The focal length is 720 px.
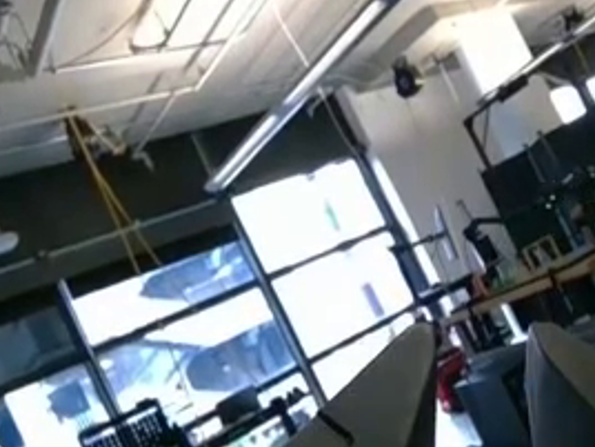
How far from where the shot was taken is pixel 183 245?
555.5 centimetres

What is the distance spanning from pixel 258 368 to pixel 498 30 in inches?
124.01

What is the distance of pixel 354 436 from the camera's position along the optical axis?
0.071 m

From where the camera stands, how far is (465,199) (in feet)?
18.229

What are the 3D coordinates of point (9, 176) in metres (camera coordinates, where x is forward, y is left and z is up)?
(5.440, 1.949, 0.318)

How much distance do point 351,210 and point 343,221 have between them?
4.72 inches

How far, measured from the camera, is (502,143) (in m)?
5.456

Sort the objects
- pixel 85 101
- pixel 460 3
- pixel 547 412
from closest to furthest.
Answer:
1. pixel 547 412
2. pixel 85 101
3. pixel 460 3

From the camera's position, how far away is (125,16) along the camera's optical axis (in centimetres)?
400.9

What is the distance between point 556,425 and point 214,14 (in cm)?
438.9

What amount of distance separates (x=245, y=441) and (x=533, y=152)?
9.457ft

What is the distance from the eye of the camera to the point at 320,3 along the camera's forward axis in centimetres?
452.5

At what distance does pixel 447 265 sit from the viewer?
549.3 cm

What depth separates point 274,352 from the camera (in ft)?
17.859

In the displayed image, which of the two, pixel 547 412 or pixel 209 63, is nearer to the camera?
pixel 547 412

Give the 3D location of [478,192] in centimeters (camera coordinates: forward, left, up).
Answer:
(558.9, -143.1, 24.7)

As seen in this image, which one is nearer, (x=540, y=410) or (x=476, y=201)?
(x=540, y=410)

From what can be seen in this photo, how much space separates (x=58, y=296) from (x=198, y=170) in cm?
132.8

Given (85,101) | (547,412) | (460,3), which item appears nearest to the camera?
(547,412)

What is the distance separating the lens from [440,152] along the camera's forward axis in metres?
5.658

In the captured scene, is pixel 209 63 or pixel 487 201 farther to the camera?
pixel 487 201

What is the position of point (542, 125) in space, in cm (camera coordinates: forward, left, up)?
(537.9, -188.8, 75.7)

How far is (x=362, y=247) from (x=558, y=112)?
1848mm
